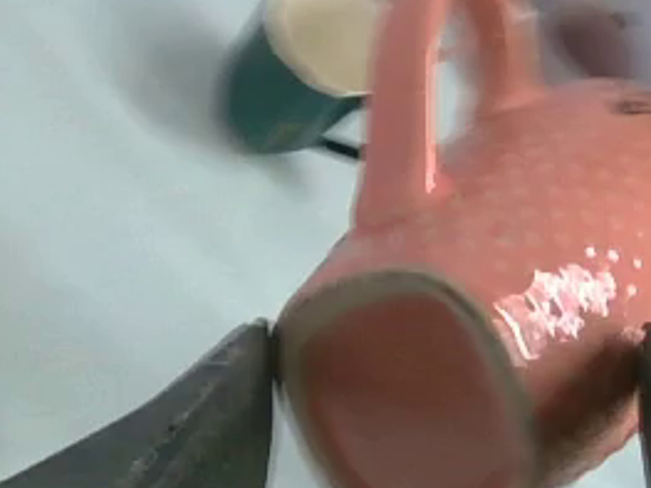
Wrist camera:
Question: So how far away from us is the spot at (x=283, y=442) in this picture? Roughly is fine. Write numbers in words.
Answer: fifty-six centimetres

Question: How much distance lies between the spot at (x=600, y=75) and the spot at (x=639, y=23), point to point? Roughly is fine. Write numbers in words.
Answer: ten centimetres

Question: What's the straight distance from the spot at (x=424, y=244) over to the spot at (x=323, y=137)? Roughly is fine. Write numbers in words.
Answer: fifty centimetres

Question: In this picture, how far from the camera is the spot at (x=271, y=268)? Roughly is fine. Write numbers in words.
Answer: sixty centimetres

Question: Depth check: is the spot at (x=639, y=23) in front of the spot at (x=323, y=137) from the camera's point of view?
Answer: no

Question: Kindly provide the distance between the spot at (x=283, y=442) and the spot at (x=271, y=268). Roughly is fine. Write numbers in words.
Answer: eleven centimetres

